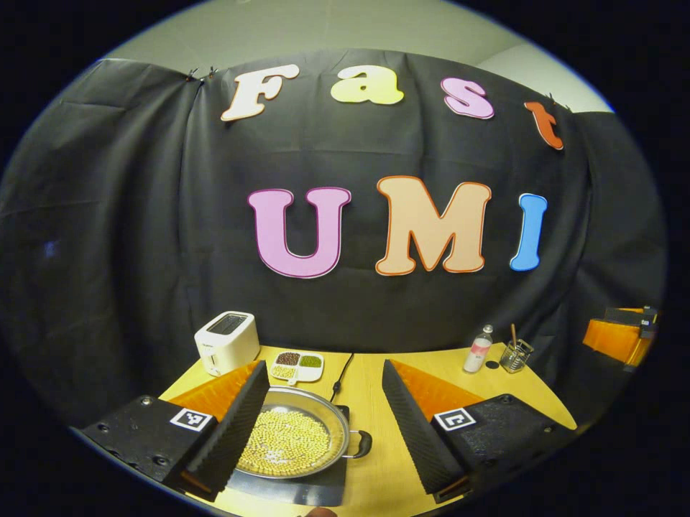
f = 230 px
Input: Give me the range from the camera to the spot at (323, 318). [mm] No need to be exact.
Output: 663
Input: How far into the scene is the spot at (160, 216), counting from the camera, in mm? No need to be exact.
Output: 565
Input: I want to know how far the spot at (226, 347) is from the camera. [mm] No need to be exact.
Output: 475
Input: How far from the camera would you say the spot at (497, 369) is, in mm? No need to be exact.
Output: 536
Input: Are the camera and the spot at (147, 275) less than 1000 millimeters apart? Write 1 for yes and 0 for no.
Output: 1
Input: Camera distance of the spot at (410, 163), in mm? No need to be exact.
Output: 570
